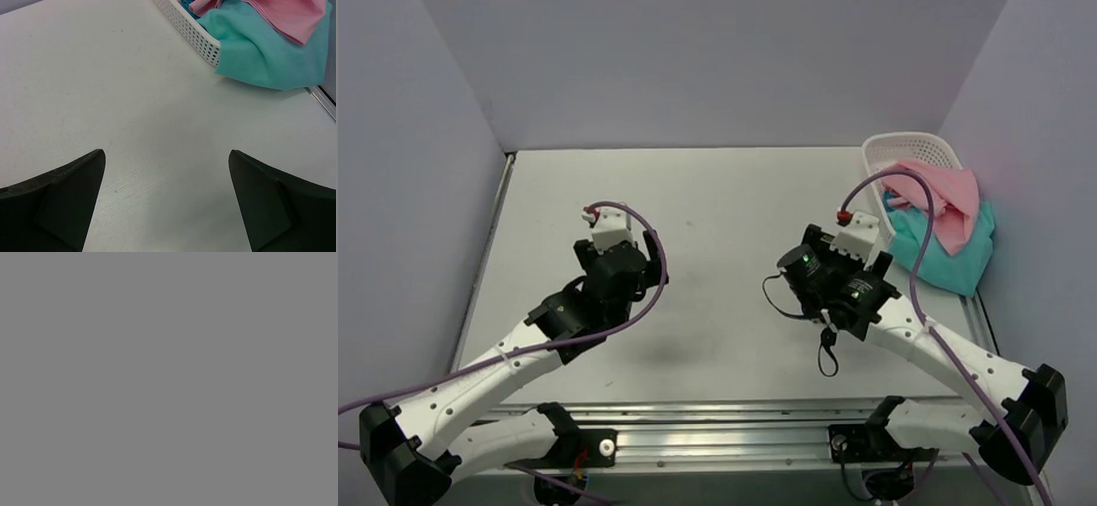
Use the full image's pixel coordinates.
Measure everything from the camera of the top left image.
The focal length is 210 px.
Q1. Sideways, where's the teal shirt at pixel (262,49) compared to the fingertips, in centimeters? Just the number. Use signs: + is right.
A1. 14.7

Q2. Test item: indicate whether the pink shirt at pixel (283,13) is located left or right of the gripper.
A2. right

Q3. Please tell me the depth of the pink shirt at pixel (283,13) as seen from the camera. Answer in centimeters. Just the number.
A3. 32.5

